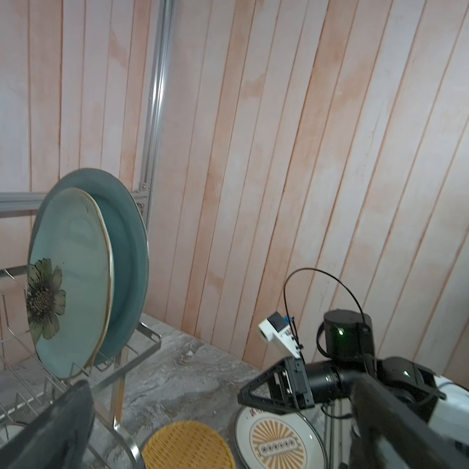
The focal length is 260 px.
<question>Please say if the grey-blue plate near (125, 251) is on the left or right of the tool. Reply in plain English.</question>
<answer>In the photo, the grey-blue plate near (125, 251) is found to the left of the gripper.</answer>
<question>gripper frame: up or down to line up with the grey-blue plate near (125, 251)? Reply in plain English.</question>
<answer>In the tool frame, pointing straight at the grey-blue plate near (125, 251) requires the gripper to move down.</answer>
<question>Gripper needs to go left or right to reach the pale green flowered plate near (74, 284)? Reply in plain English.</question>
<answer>Compared with the jaws, the pale green flowered plate near (74, 284) is off to the left.</answer>
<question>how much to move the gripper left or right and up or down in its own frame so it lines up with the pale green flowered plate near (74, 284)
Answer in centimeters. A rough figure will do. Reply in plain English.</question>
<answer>Aligning the claw with the pale green flowered plate near (74, 284) in the tool frame takes 16 centimeters left and 8 centimeters down.</answer>
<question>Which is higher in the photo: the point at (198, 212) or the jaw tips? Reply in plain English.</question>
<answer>In the photo, the point at (198, 212) appears higher than the jaw tips.</answer>
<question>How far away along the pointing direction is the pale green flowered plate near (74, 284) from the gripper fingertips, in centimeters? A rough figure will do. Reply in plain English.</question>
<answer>The approach depth from the fingertips to the pale green flowered plate near (74, 284) is about 19 centimeters.</answer>
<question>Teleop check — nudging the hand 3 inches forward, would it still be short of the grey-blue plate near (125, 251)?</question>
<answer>yes</answer>
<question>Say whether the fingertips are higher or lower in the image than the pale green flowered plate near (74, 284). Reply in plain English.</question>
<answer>In the image, the fingertips appear lower than the pale green flowered plate near (74, 284).</answer>
